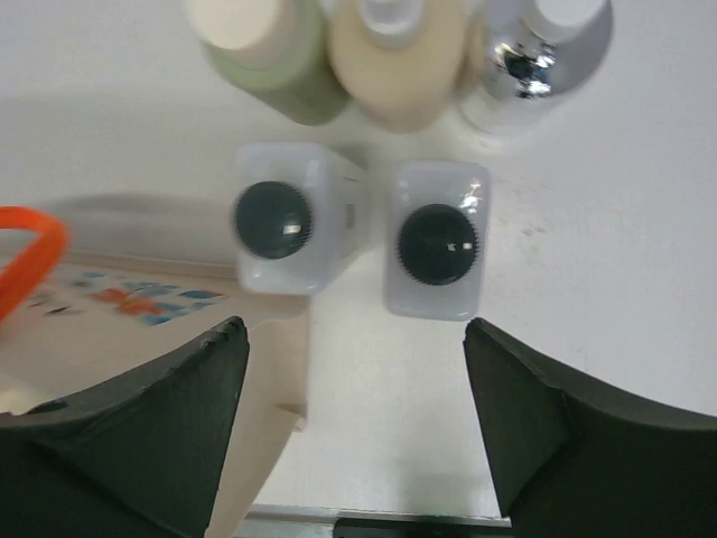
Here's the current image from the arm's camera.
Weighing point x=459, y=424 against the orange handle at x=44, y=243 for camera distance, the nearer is the orange handle at x=44, y=243.
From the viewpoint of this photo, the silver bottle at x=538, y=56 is 21 centimeters away.
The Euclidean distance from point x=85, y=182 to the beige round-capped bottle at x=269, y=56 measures 27 centimeters.
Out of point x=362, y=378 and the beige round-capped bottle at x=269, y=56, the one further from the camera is point x=362, y=378.
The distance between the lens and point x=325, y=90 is 29 centimeters.
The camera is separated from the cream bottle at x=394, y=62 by 23 centimeters.
